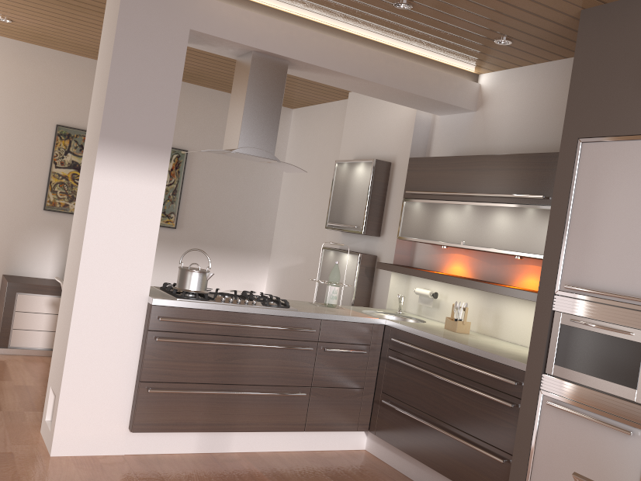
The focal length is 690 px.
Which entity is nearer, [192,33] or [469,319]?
[192,33]

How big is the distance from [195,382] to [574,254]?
7.12 feet

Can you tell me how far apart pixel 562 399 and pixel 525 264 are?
1244 millimetres

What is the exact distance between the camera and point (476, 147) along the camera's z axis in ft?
16.0

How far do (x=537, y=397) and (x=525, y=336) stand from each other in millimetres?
932

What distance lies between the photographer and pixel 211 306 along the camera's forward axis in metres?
3.97

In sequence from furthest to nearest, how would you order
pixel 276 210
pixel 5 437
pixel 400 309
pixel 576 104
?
1. pixel 276 210
2. pixel 400 309
3. pixel 5 437
4. pixel 576 104

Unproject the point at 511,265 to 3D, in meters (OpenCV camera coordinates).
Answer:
(1.22, 0.16, 4.45)

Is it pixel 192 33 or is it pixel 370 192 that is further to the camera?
pixel 370 192

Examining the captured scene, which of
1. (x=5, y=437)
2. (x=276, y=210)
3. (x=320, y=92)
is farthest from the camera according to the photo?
(x=276, y=210)

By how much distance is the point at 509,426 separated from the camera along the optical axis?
3561mm

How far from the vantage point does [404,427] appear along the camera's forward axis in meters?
4.28

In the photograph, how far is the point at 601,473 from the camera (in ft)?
9.99

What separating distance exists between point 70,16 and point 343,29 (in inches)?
83.0

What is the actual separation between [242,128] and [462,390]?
1.99 m

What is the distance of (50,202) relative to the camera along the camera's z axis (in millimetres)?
6302

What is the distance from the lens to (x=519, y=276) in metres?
4.37

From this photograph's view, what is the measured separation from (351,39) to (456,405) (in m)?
2.34

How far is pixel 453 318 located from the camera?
4614 millimetres

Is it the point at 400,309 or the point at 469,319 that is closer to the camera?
the point at 469,319

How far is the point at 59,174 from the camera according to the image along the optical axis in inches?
249

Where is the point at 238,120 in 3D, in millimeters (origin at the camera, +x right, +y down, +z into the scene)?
(-499, -731, 4173)

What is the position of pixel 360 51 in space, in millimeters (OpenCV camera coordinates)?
(256, -1212, 4407)
